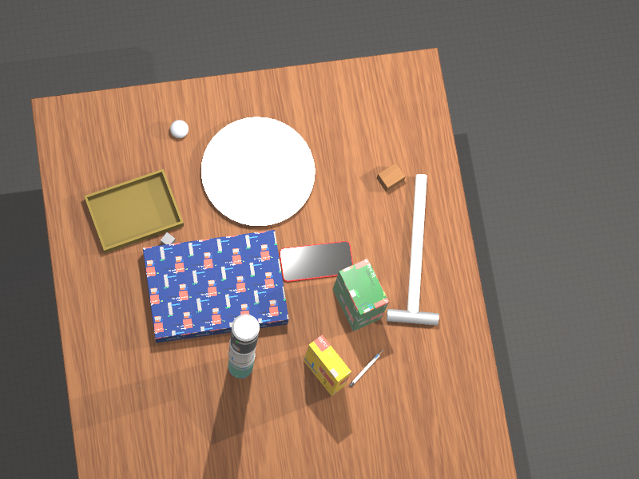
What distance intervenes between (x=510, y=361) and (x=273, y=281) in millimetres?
1037

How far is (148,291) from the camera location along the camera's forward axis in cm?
376.8

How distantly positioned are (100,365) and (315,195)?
0.59 m

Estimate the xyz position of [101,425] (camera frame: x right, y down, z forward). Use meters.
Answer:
(-0.458, 0.391, 3.740)

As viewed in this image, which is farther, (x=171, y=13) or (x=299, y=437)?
(x=171, y=13)

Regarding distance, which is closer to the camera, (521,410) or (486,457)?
(486,457)

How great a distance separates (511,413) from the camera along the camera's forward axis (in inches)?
180.31

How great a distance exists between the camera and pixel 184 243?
3799 millimetres

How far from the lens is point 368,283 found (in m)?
3.68

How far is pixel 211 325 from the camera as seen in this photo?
375.9cm

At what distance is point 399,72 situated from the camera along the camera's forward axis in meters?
3.99

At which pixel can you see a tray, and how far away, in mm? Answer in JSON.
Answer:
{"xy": [133, 211], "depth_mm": 3859}

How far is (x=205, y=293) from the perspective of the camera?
12.386ft

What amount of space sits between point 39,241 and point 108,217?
2.640 ft

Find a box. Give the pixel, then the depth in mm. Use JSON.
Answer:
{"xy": [214, 285], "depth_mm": 3781}

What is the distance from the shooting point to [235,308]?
3771 millimetres

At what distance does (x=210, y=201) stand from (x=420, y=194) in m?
0.46

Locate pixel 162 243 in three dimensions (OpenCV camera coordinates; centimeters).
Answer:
(-33.8, 0.9, 384.4)
